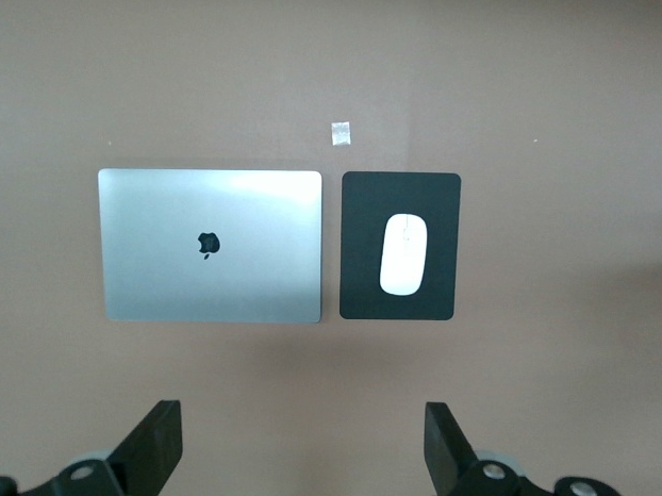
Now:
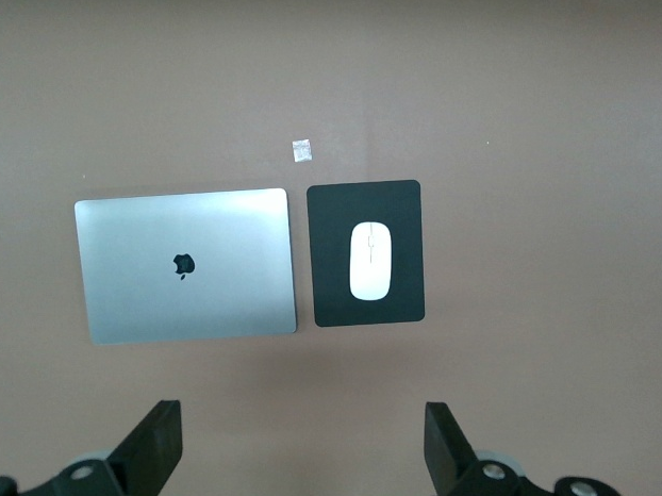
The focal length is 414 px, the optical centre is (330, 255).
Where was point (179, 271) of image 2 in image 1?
[203, 250]
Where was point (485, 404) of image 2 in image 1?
[507, 410]
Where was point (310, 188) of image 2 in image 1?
[346, 174]
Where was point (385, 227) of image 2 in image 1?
[422, 220]
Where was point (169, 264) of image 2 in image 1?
[193, 242]
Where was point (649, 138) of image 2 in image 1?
out of view
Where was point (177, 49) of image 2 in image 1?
[218, 15]
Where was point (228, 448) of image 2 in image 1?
[239, 435]
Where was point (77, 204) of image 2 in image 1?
[100, 172]
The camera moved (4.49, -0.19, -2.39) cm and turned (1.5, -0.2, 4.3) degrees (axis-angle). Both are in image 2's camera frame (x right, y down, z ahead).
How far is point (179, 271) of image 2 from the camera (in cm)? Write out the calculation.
Match in image 1: (203, 250)
Lens distortion: small
Corrected for the turn = (203, 250) rotated by (-1.5, 0.2, -4.3) degrees = (205, 270)
Disparity in x = 205 - 179 = 26 px
Pixels from centre = 205 - 330 = -125 px
Depth = (focal length · move right - pixels from centre · move ahead) / disparity = (414 · 4.49 - (-125) · (-2.39)) / 26 = (1858.86 - 298.75) / 26 = 1560.11 / 26 = 60.0 cm
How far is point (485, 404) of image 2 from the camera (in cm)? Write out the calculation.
Match in image 1: (507, 410)
Lens distortion: small
Corrected for the turn = (507, 410) rotated by (-1.5, 0.2, -4.3) degrees = (522, 409)
Disparity in x = 522 - 485 = 37 px
Pixels from centre = 522 - 330 = 192 px
Depth = (focal length · move right - pixels from centre · move ahead) / disparity = (414 · 4.49 - 192 · (-2.39)) / 37 = (1858.86 - (-458.88)) / 37 = 2317.74 / 37 = 62.6 cm
